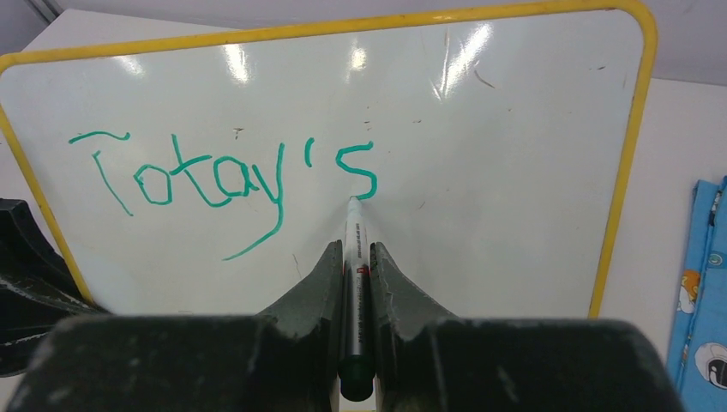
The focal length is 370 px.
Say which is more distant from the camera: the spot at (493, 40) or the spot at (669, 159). The spot at (669, 159)
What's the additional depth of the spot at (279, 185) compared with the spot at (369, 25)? 31 millimeters
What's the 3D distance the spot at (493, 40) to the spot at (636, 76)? 69 millimeters
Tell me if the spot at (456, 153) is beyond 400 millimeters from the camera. No
